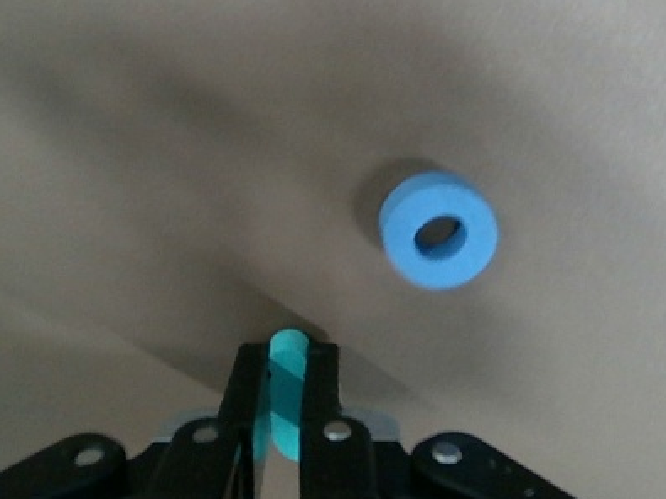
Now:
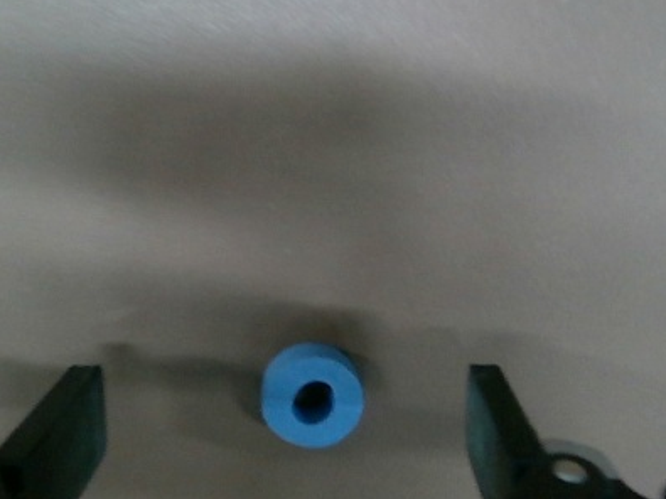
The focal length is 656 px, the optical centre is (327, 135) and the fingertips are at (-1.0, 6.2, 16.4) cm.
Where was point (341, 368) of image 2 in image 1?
[473, 198]
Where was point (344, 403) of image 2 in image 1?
[476, 238]
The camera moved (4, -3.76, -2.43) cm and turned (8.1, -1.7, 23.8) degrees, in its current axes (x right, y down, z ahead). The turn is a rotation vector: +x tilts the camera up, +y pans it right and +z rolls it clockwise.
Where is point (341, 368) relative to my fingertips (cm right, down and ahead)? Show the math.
Same point in image 1: (473, 198)
Lens distortion: small
Without the rotation = (473, 198) rotated by (-8.1, 1.7, -23.8) degrees = (528, 221)
Parallax in x = 528 - 341 = 187 px
Pixels from centre = 528 - 327 = 201 px
Depth = (focal length * move right - pixels from centre * move ahead) / parallax = (656 * 4 - 201 * (-2.43)) / 187 = (2624 - (-488.43)) / 187 = 3112.43 / 187 = 16.6 cm
Right of the camera = (x - centre x) * depth / focal length = (341 - 327) * 16.6 / 656 = 0.4 cm
Down from the camera = (y - centre y) * depth / focal length = (368 - 135) * 16.6 / 656 = 5.9 cm
Offset = (right, down, depth) - fingertips = (0.4, 5.9, 16.6) - (-1.0, 6.2, 16.4) = (1.4, -0.3, 0.2) cm
Between the fingers? yes
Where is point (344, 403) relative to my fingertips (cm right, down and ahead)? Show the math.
Same point in image 1: (476, 238)
Lens distortion: small
Without the rotation = (476, 238) rotated by (-8.1, 1.7, -23.8) degrees = (550, 258)
Parallax in x = 550 - 344 = 206 px
Pixels from centre = 550 - 327 = 223 px
Depth = (focal length * move right - pixels from centre * move ahead) / parallax = (656 * 4 - 223 * (-2.43)) / 206 = (2624 - (-541.89)) / 206 = 3165.89 / 206 = 15.4 cm
Right of the camera = (x - centre x) * depth / focal length = (344 - 327) * 15.4 / 656 = 0.4 cm
Down from the camera = (y - centre y) * depth / focal length = (403 - 135) * 15.4 / 656 = 6.3 cm
Offset = (right, down, depth) - fingertips = (0.4, 6.3, 15.4) - (-1.0, 6.2, 16.4) = (1.4, 0.1, -1.0) cm
Between the fingers? yes
